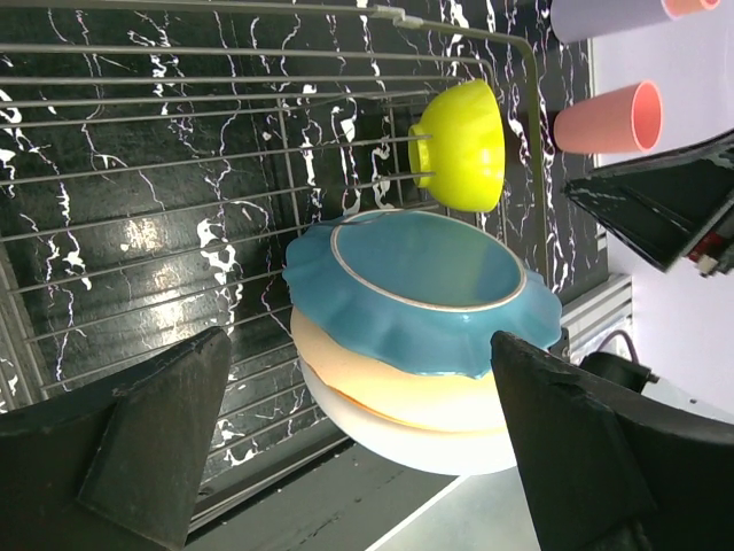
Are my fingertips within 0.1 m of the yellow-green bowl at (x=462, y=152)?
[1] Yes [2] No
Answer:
2
